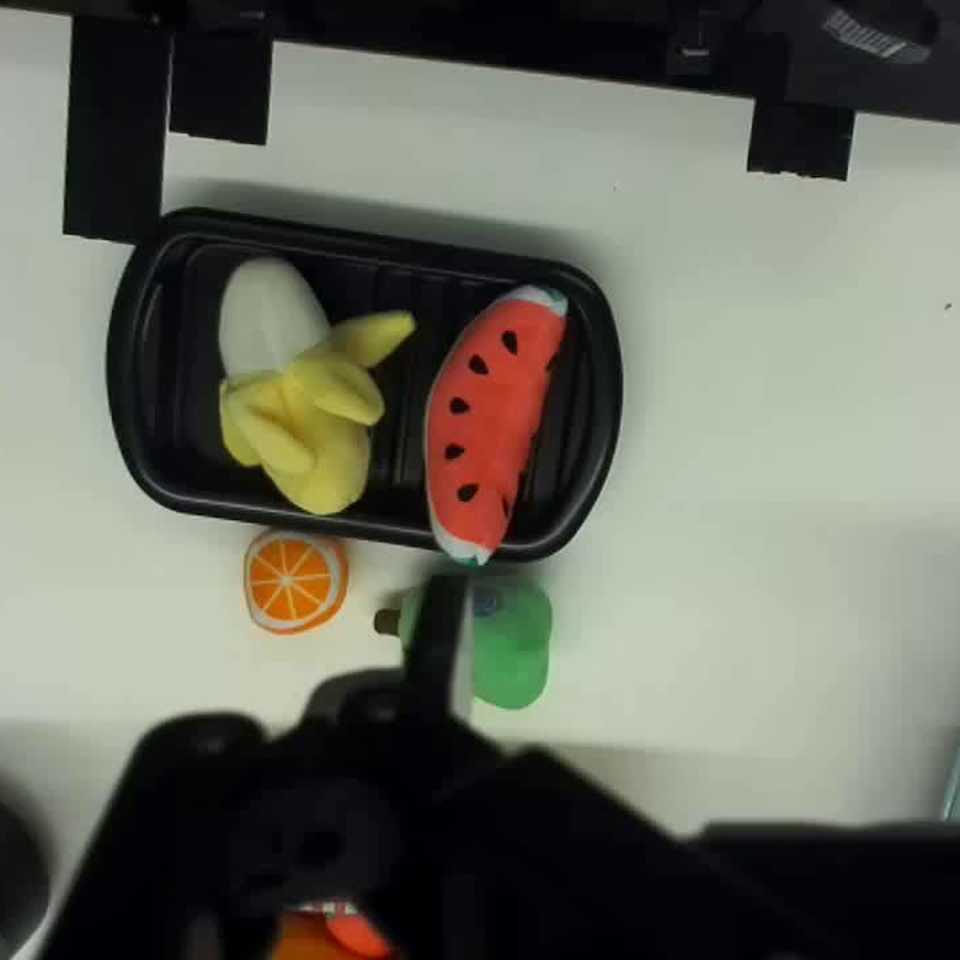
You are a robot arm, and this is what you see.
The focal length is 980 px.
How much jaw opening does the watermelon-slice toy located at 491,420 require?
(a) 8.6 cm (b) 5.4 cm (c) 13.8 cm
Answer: b
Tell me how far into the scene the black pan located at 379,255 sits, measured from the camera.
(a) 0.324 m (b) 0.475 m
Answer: b
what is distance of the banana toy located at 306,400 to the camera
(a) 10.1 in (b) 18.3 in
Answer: b
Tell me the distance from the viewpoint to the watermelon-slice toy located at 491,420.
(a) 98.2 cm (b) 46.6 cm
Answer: b
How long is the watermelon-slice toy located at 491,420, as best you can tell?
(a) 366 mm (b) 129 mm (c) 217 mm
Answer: b
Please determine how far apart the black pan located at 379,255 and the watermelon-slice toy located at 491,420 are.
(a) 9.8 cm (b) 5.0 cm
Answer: a
